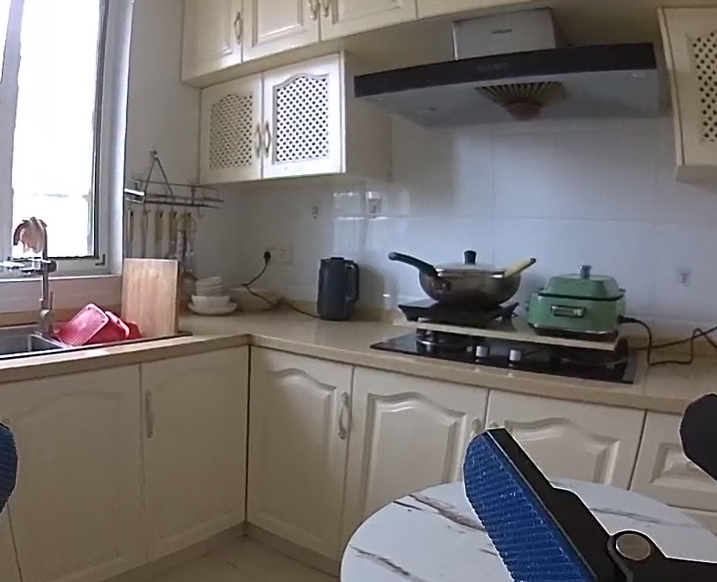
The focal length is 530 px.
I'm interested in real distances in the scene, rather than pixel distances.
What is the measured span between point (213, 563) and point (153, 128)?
5.937 feet

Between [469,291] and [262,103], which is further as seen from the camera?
[262,103]

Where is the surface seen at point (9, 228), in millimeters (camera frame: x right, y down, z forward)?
(-1290, -238, 1791)

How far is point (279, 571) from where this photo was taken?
1.747 m

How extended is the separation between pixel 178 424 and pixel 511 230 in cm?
135.7

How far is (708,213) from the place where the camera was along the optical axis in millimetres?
1620

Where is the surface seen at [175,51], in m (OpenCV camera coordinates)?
(-0.815, -1.133, 2.356)

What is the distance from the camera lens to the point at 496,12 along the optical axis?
1.548 meters

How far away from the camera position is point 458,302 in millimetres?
1752

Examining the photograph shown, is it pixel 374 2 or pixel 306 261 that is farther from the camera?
pixel 306 261

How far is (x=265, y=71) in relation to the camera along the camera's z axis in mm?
2249

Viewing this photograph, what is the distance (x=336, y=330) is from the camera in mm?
2015

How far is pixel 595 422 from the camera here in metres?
1.329

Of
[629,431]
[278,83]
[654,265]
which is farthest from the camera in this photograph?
[278,83]

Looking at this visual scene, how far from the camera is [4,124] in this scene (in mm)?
1780

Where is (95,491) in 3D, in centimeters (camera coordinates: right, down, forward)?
(-75.6, 61.1, 145.8)

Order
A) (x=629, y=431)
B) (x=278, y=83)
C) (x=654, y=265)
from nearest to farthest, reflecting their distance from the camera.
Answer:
(x=629, y=431), (x=654, y=265), (x=278, y=83)

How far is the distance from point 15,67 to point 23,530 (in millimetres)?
1746

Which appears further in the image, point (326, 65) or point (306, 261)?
point (306, 261)

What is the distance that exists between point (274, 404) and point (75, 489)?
29.61 inches

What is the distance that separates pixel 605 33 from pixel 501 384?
115.0 cm

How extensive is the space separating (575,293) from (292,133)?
1.267m

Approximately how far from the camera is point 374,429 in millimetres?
1701
